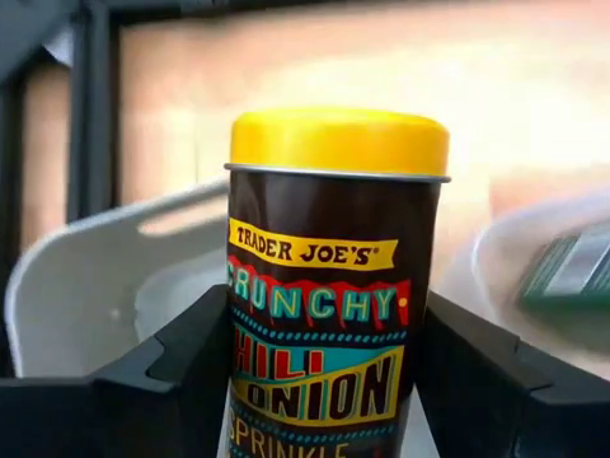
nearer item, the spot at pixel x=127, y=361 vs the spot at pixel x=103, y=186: the spot at pixel x=127, y=361
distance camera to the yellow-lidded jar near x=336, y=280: 0.075 m
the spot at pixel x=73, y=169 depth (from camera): 0.199 m
